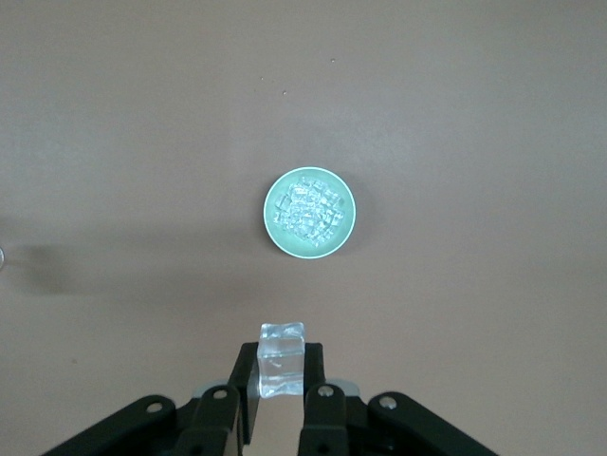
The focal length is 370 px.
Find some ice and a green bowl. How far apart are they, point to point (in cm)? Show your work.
Ice: at (281, 351), depth ≈ 14.3 cm
Green bowl: at (298, 247), depth ≈ 56.6 cm
Offset in the image plane ≈ 2.0 cm
Depth offset = 56.6 - 14.3 = 42.3 cm
Distance = √(offset in the image plane² + depth offset²) = √(2.0² + 42.3²) = 42.3 cm
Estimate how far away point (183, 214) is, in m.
0.582
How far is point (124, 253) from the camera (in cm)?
58.7
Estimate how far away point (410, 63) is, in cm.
56.3
